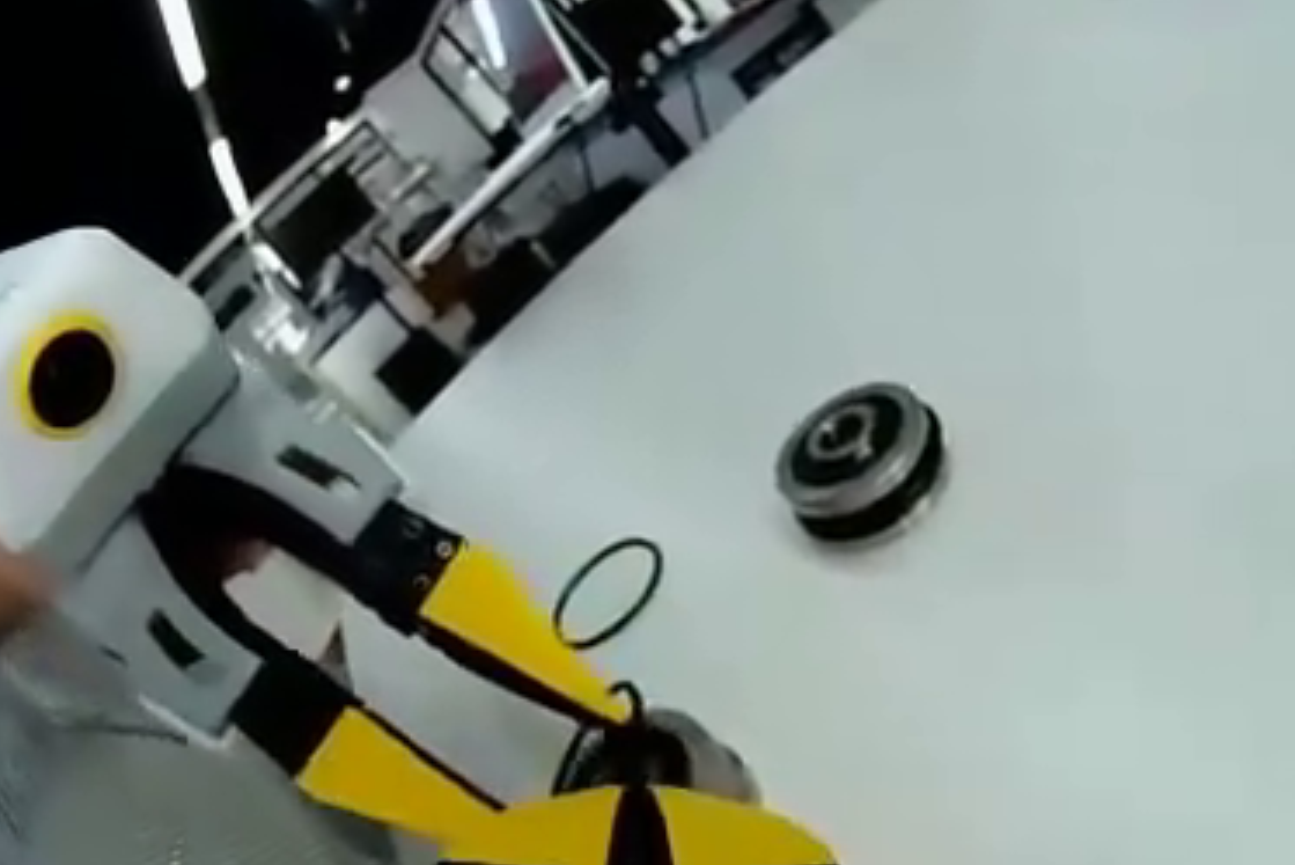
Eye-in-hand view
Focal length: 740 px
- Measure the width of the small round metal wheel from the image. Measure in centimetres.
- 4.1 cm.
